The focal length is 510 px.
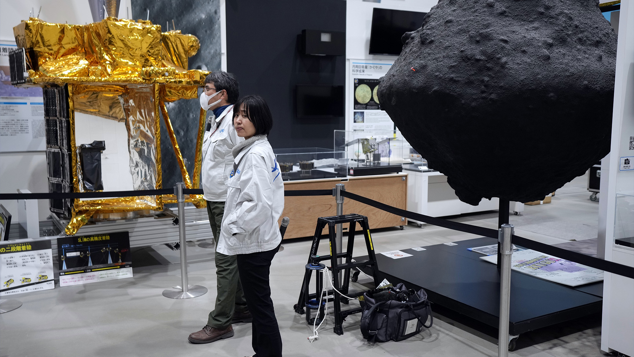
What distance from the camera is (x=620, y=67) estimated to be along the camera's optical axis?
2.46 m

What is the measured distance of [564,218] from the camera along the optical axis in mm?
7191

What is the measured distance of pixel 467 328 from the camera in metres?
3.37

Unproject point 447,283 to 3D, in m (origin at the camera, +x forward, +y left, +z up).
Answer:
(3.60, -0.92, -0.74)

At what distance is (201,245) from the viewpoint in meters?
5.64

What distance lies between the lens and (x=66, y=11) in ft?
17.5

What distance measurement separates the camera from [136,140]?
4.79 meters

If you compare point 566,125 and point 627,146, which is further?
point 627,146

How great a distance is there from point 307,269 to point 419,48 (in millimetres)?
1589

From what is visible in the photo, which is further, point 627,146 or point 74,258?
point 74,258

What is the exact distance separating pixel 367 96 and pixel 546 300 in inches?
190

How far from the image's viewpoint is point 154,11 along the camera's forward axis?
582 centimetres

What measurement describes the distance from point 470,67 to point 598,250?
2.13m

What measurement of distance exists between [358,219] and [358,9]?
4.73 m

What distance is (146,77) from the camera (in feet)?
14.1

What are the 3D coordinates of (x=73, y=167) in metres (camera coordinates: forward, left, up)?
(4.27, 2.03, 0.09)

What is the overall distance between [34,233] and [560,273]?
418 cm

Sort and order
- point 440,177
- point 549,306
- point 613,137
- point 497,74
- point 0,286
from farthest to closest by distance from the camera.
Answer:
point 440,177
point 0,286
point 549,306
point 613,137
point 497,74

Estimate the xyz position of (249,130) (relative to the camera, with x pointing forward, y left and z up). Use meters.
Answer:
(2.49, 0.33, 0.23)

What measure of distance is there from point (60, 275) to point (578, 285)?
3.96 m

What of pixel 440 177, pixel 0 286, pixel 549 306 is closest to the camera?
pixel 549 306

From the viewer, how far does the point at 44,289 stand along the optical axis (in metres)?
4.12

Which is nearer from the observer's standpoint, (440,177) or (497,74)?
(497,74)
